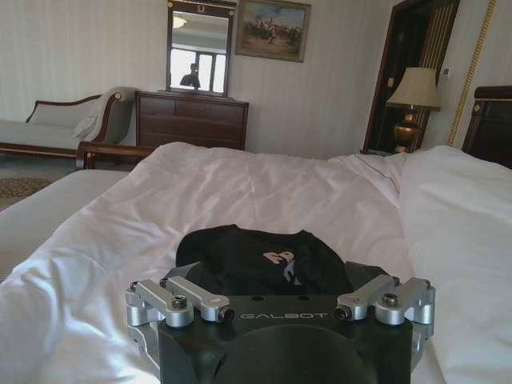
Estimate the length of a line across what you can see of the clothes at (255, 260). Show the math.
Actual size ≈ 35.7 cm
Opposite edges: (176, 260), (342, 260)
Size in pixels = 342 − 176 = 166 px
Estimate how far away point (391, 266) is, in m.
0.740
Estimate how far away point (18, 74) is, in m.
3.419
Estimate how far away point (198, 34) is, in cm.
343.2
